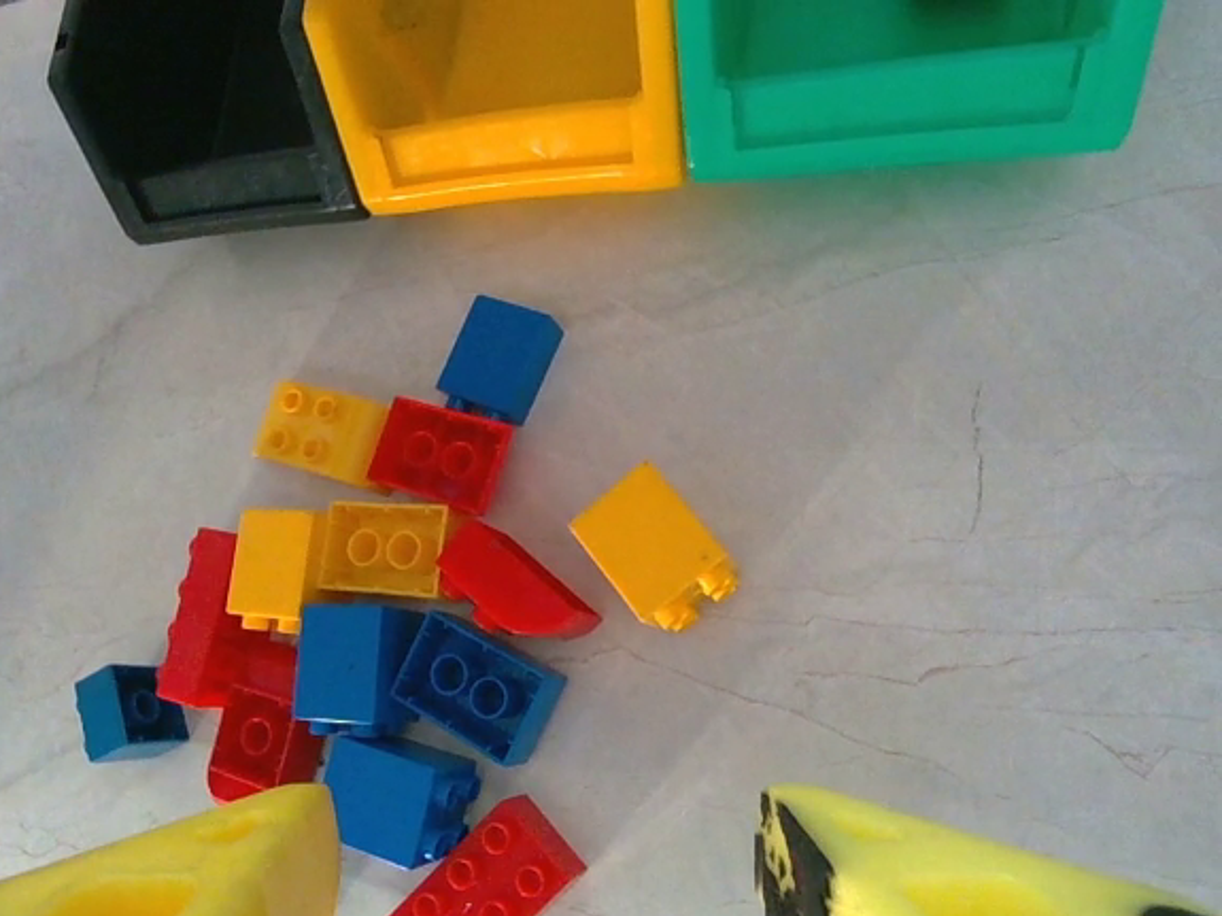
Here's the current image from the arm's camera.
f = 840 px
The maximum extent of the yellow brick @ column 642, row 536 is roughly 4.4 centimeters.
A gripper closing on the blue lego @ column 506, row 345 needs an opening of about 3.4 centimeters.
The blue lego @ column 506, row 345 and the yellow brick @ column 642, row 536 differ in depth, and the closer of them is the yellow brick.
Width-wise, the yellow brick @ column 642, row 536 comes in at 3.1 centimeters.
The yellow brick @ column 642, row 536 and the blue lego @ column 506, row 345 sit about 9.2 centimeters from each other.
